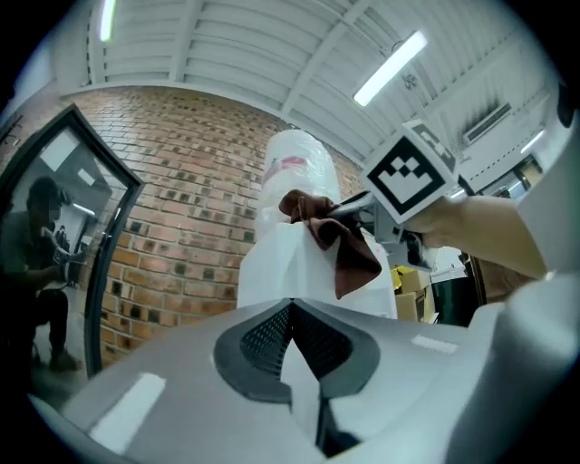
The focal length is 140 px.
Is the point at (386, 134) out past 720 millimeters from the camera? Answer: yes
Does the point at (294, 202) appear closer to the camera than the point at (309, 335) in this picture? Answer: no
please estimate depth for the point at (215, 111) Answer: 838 millimeters
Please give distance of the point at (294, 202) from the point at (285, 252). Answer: 100 millimeters
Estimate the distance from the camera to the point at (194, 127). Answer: 678 millimeters
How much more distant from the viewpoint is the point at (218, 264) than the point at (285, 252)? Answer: 318 millimeters
